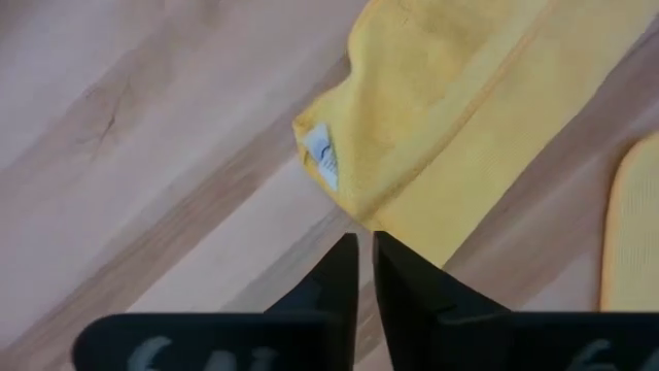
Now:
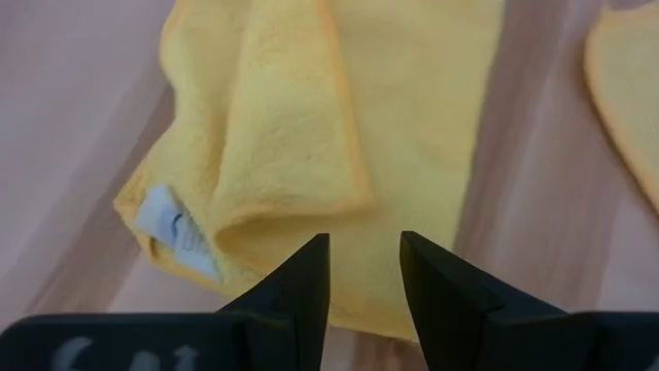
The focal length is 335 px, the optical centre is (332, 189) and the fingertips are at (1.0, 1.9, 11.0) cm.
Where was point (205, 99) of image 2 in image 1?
[367, 81]
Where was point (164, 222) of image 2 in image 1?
[318, 147]
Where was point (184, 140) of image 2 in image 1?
[348, 103]
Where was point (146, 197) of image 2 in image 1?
[313, 127]
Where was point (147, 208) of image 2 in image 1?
[311, 135]
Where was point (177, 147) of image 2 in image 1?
[342, 106]
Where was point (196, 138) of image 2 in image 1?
[355, 106]
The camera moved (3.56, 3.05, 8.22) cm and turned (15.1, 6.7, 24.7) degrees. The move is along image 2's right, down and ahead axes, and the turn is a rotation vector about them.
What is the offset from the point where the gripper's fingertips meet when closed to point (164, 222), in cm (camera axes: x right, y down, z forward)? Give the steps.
In image 1: (318, 147)
Lens distortion: small
Corrected for the turn = (318, 147) rotated by (-15.1, -6.7, -24.7) degrees = (282, 252)
Disparity in x = 282 − 164 = 118 px
Pixels from centre = 282 − 332 = -50 px
Depth = (focal length × move right − pixels from centre × move ahead) ÷ disparity = (335 × 3.56 − (-50) × 8.22) ÷ 118 = (1192.6 − (-411)) ÷ 118 = 1603.6 ÷ 118 = 13.6 cm
Right of the camera = (x − centre x) × depth ÷ focal length = (164 − 332) × 13.6 ÷ 335 = -6.8 cm
Down from the camera = (y − centre y) × depth ÷ focal length = (222 − 189) × 13.6 ÷ 335 = 1.3 cm
From the fingertips = (right, down, depth) − fingertips = (-6.8, 1.3, 13.6) − (1.0, 1.9, 11.0) = (-7.8, -0.6, 2.6) cm
Is that point where the fingertips would close? no
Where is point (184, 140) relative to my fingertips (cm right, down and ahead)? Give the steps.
In image 1: (348, 103)
Lens distortion: small
Corrected for the turn = (348, 103) rotated by (-15.1, -6.7, -24.7) degrees = (292, 200)
Disparity in x = 292 − 184 = 108 px
Pixels from centre = 292 − 332 = -40 px
Depth = (focal length × move right − pixels from centre × move ahead) ÷ disparity = (335 × 3.56 − (-40) × 8.22) ÷ 108 = (1192.6 − (-328.8)) ÷ 108 = 1521.4 ÷ 108 = 14.1 cm
Right of the camera = (x − centre x) × depth ÷ focal length = (184 − 332) × 14.1 ÷ 335 = -6.2 cm
Down from the camera = (y − centre y) × depth ÷ focal length = (140 − 189) × 14.1 ÷ 335 = -2.1 cm
From the fingertips = (right, down, depth) − fingertips = (-6.2, -2.1, 14.1) − (1.0, 1.9, 11.0) = (-7.2, -4.0, 3.1) cm
Is that point where the fingertips would close? no
